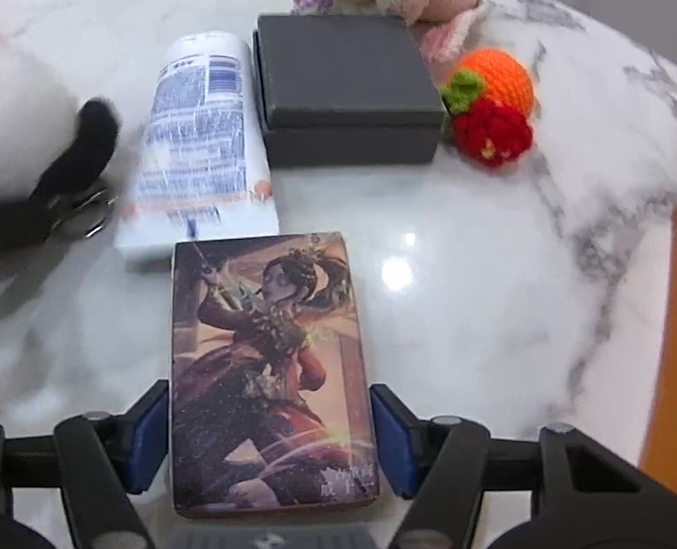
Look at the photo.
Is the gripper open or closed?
The gripper is open, with its jaws on either side of an illustrated card or box.
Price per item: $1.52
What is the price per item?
$1.52
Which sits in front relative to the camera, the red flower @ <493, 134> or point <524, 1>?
The red flower @ <493, 134>.
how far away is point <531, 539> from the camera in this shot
59 millimeters.
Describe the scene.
A gripper reaches over a white marble-patterned table, with its jaws around a flat item showing an illustrated figure. Behind it are a white tube with blue print, a dark grey box and a crocheted ornament with a red flower. Parts of a white and black fuzzy item and something pink show at the edges.
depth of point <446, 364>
180 millimeters.
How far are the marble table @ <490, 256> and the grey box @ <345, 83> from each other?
90 millimeters.
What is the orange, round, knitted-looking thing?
It looks like a small crocheted ornament with a green leafy part.
